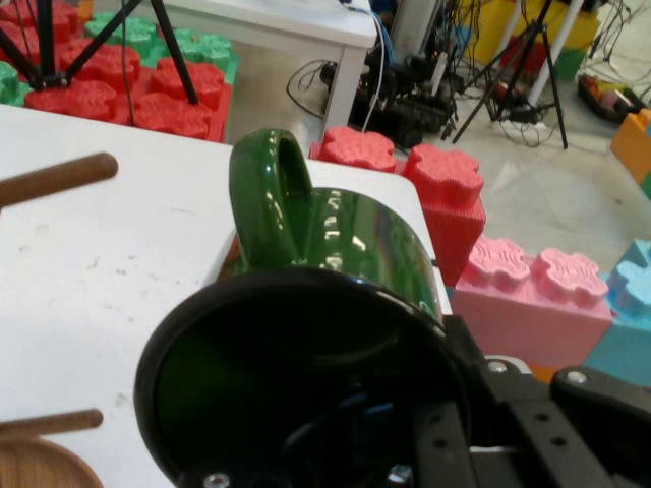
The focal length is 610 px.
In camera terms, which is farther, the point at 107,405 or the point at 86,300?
the point at 86,300

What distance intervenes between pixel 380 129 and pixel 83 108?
146.6 centimetres

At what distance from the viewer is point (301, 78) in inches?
106.23

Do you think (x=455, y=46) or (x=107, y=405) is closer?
(x=107, y=405)

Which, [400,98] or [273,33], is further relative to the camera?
[400,98]

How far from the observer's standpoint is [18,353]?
495 mm

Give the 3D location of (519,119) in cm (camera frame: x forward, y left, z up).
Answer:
(277.3, -86.7, 55.6)

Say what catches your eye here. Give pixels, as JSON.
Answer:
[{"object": "green mug", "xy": [326, 306]}]

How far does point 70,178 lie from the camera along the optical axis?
197 mm

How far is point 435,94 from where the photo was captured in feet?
7.537

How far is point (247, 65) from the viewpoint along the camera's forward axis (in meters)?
2.695

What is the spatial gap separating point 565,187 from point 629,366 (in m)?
1.292

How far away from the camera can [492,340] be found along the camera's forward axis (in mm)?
1208

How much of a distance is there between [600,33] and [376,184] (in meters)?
3.480

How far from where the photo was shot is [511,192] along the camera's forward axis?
228.8cm

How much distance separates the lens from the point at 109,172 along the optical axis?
197mm

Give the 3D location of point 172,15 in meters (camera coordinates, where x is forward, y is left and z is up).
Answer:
(1.279, 0.316, 0.470)

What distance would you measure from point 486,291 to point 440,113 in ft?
4.027
